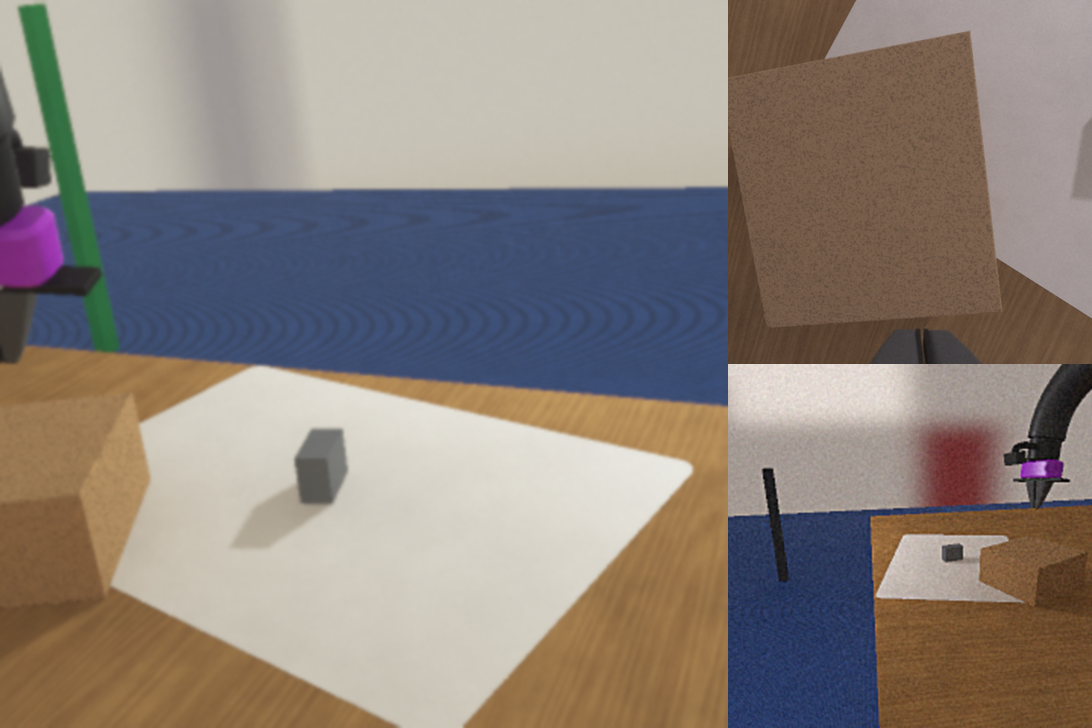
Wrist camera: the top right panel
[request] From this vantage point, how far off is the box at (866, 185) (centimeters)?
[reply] ~16.6 centimeters
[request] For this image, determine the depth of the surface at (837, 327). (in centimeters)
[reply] ~25.5 centimeters
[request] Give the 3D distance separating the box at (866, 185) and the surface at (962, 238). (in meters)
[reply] ~0.060 meters
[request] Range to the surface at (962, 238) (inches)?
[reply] ~6.5 inches
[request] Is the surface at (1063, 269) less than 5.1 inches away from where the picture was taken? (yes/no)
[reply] no
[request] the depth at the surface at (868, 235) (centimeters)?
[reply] ~16.9 centimeters
